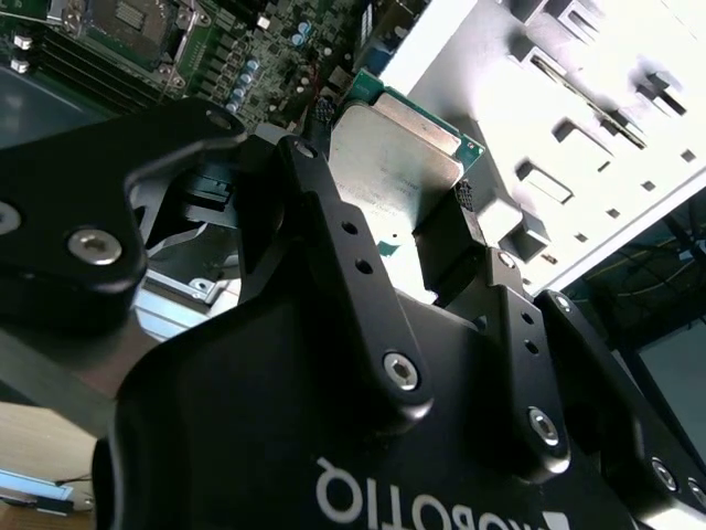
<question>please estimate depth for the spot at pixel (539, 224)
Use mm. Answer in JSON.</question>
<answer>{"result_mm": 436}</answer>
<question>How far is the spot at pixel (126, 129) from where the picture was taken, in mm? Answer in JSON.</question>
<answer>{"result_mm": 87}</answer>
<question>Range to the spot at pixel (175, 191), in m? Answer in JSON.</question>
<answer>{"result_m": 0.104}</answer>
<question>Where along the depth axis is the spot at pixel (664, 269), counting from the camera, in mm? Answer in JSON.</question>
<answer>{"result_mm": 1578}</answer>
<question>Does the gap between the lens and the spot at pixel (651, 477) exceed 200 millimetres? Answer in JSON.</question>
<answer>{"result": false}</answer>
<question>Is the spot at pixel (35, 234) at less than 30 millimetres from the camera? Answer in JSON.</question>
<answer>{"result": false}</answer>
